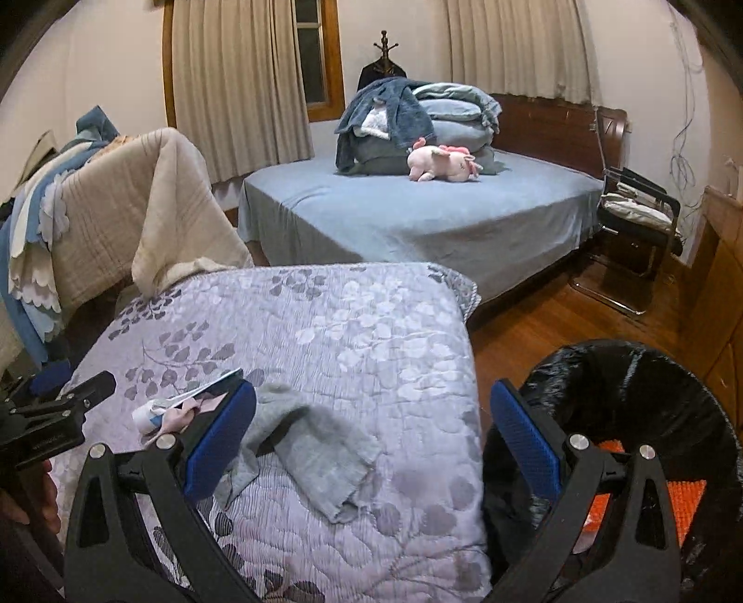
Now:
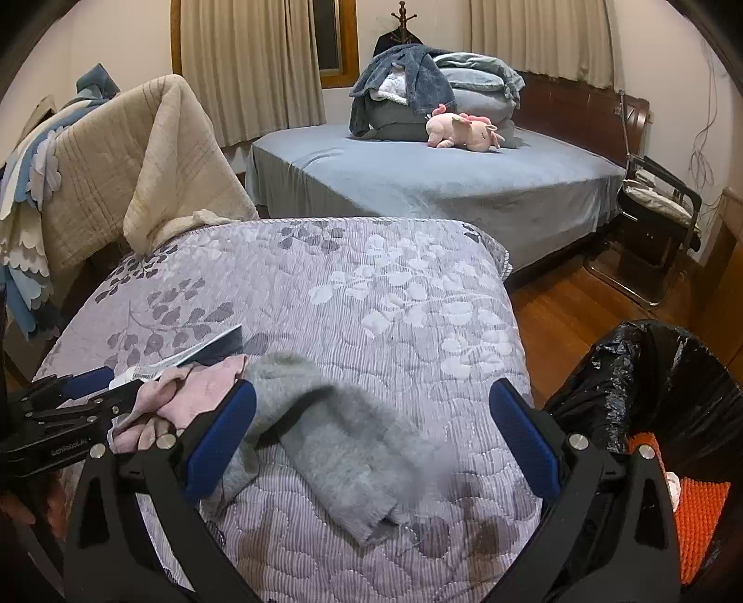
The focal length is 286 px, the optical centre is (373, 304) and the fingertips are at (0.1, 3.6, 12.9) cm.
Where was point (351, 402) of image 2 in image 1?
[320, 417]
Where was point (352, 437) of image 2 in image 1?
[323, 443]
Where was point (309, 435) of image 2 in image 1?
[294, 443]
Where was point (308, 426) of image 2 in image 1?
[293, 437]
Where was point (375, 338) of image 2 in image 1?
[347, 371]
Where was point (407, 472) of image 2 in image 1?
[362, 467]
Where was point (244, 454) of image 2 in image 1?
[246, 459]
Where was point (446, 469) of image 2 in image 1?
[398, 469]
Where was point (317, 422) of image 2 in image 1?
[299, 433]
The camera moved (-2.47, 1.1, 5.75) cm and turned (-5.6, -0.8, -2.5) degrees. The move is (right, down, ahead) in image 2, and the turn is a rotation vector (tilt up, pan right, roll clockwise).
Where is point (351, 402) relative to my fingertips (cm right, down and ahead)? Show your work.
In image 1: (320, 417)
Lens distortion: too large to triangulate
Estimated depth ≈ 12.8 cm
Right of the camera ≈ -1.0 cm
Down from the camera ≈ 4.6 cm
From the fingertips = (right, down, depth) - fingertips = (-1.0, 4.6, 12.8) - (0.1, 3.6, 12.9) = (-1.1, 1.0, -0.1) cm
Between the fingers? yes
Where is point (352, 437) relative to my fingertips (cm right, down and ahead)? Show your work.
In image 1: (323, 443)
Lens distortion: too large to triangulate
Estimated depth ≈ 12.6 cm
Right of the camera ≈ -1.0 cm
Down from the camera ≈ 6.4 cm
From the fingertips = (right, down, depth) - fingertips = (-1.0, 6.4, 12.6) - (0.1, 3.6, 12.9) = (-1.1, 2.8, -0.3) cm
Between the fingers? no
